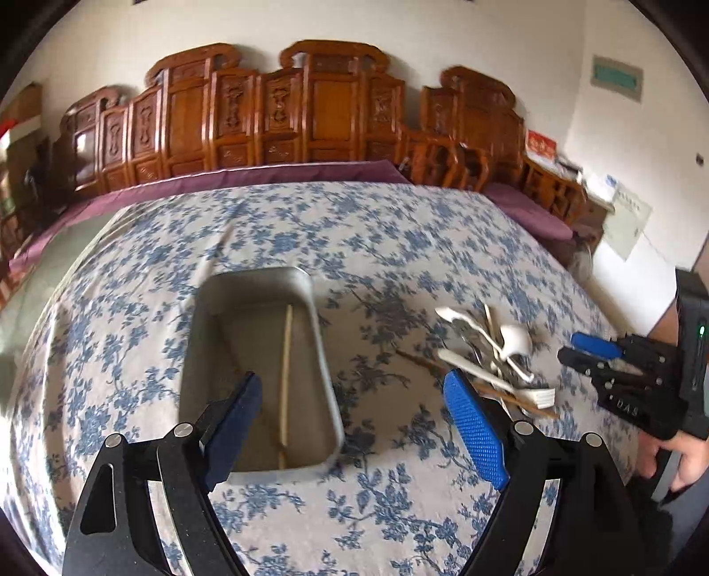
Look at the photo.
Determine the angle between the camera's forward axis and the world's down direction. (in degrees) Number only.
49
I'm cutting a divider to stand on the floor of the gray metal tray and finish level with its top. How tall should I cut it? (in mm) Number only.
49
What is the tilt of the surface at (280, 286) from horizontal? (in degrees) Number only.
83
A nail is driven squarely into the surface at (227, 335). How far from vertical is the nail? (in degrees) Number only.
3
